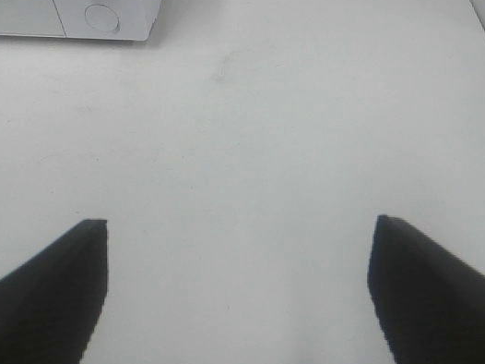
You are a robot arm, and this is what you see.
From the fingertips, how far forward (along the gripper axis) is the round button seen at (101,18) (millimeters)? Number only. 400
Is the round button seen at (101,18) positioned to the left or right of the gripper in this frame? left
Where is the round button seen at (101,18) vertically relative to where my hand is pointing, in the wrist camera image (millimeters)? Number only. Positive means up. +9
